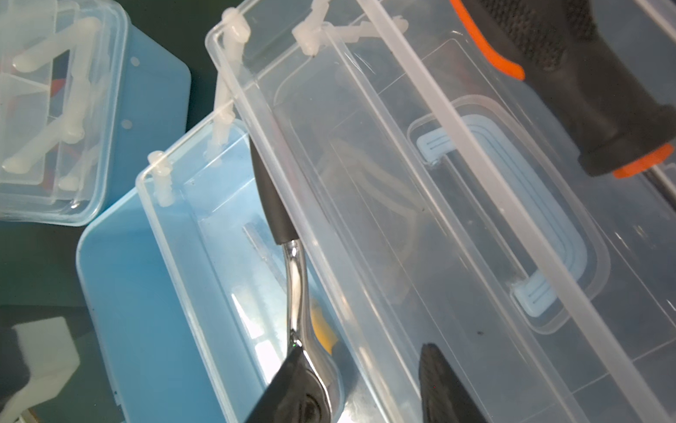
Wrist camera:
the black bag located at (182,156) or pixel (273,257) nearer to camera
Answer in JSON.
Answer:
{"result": null}
Find the real distance, not the image one, between pixel (31,2) and pixel (63,30). Report lengths in centimetres. Answer in JSON.
Answer:
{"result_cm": 2.2}
Where in the image do you see the black-orange screwdriver, and how far from the camera (in centimetres)? Answer in JSON.
Answer:
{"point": [554, 49], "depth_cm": 8.0}
